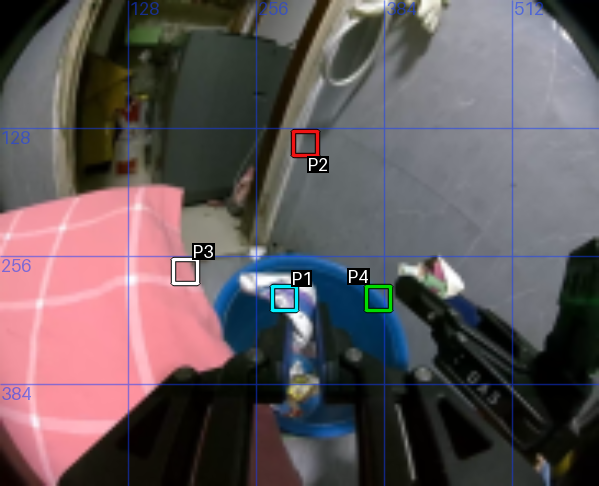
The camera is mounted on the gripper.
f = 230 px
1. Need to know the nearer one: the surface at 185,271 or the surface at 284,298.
The surface at 284,298.
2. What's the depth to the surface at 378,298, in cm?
35.2 centimeters.
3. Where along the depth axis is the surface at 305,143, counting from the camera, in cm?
73.6 centimeters.
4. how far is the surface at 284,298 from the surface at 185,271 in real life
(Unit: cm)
11.6 centimeters.
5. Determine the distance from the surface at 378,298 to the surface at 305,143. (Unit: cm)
60.4 centimeters.
